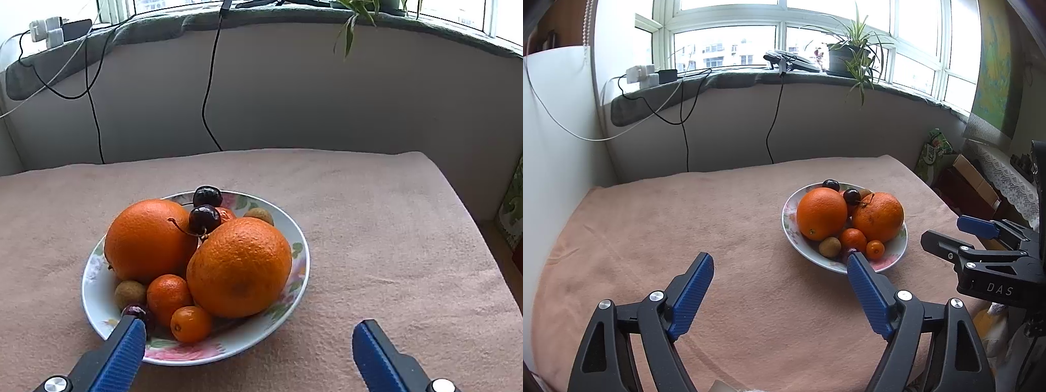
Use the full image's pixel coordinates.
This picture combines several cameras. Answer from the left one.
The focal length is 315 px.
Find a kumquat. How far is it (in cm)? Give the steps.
Location: (191, 323)
Opposite edges: (170, 325), (212, 325)
Span in the image = 212 − 170 = 42 px
Real span ≈ 2.7 cm
Distance from the camera = focal length × real span / span in the image = 315 × 2.7 / 42 = 20.2 cm
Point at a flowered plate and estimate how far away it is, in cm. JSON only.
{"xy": [269, 325], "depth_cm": 19.0}
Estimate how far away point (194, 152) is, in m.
0.565
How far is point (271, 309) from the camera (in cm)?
20.6
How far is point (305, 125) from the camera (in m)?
0.522
